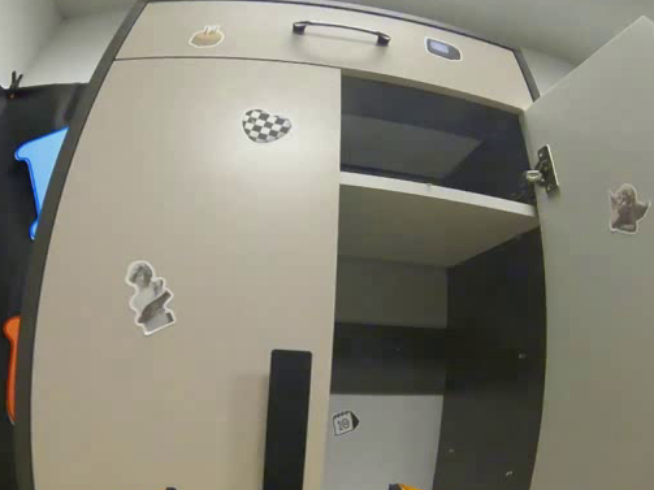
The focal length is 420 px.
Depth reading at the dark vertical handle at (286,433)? 24.9 centimeters
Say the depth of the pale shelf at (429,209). 41.8 centimeters
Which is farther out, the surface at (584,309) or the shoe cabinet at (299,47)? the shoe cabinet at (299,47)
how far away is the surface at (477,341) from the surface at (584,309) 22.3 centimeters
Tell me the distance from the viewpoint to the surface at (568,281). 35.0 centimeters
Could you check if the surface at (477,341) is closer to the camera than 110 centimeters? yes
